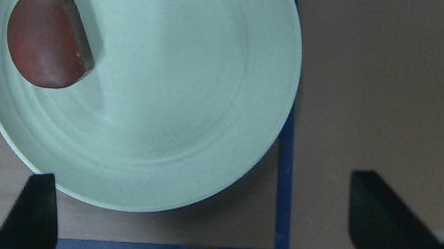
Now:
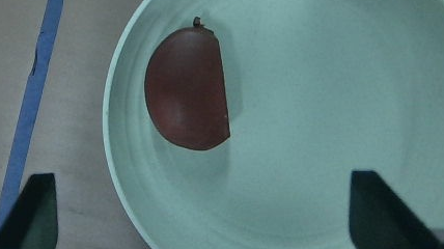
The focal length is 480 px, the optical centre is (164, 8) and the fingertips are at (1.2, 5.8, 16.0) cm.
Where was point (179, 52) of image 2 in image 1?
[30, 10]
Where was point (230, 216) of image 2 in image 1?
[112, 142]
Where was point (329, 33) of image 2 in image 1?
out of view
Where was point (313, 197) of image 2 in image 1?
[177, 112]
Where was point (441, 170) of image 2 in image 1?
[272, 67]
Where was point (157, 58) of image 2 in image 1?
[12, 20]
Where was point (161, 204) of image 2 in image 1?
[51, 145]
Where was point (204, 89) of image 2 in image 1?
[55, 36]
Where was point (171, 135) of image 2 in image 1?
[36, 80]
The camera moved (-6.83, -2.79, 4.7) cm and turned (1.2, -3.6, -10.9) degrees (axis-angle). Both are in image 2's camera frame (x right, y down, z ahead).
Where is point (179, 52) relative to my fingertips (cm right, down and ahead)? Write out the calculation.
In image 1: (30, 10)
Lens distortion: small
With the camera's turn undone = (30, 10) rotated by (-1.2, 3.6, 10.9) degrees = (63, -2)
Parallax in x = 63 - 179 = -116 px
Pixels from centre = 63 - 164 = -101 px
Depth = (focal length · move right - pixels from centre · move ahead) / parallax = (480 · (-6.83) - (-101) · 4.7) / (-116) = (-3278.4 - (-474.7)) / (-116) = -2803.7 / (-116) = 24.2 cm
Right of the camera = (x - centre x) · depth / focal length = (179 - 164) · 24.2 / 480 = 0.8 cm
Down from the camera = (y - centre y) · depth / focal length = (52 - 8) · 24.2 / 480 = 2.2 cm
From the fingertips = (right, down, depth) - fingertips = (0.8, 2.2, 24.2) - (1.2, 5.8, 16.0) = (-0.4, -3.6, 8.2) cm
Between the fingers? no
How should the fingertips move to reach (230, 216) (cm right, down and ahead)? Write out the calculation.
In image 1: (112, 142)
Lens distortion: small
With the camera's turn undone = (112, 142) rotated by (-1.2, 3.6, 10.9) degrees = (117, 143)
Parallax in x = 117 - 230 = -113 px
Pixels from centre = 117 - 164 = -47 px
Depth = (focal length · move right - pixels from centre · move ahead) / parallax = (480 · (-6.83) - (-47) · 4.7) / (-113) = (-3278.4 - (-220.9)) / (-113) = -3057.5 / (-113) = 27.1 cm
Right of the camera = (x - centre x) · depth / focal length = (230 - 164) · 27.1 / 480 = 3.7 cm
Down from the camera = (y - centre y) · depth / focal length = (216 - 8) · 27.1 / 480 = 11.7 cm
From the fingertips = (right, down, depth) - fingertips = (3.7, 11.7, 27.1) - (1.2, 5.8, 16.0) = (2.5, 5.9, 11.1) cm
Between the fingers? no
